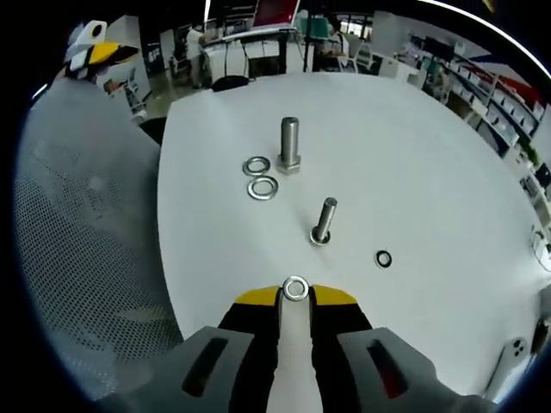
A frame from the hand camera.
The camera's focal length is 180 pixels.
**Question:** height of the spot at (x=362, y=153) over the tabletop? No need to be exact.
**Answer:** 0 centimetres

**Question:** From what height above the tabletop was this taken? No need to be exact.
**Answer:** 16 centimetres

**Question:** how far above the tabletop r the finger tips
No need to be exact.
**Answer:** 2 centimetres

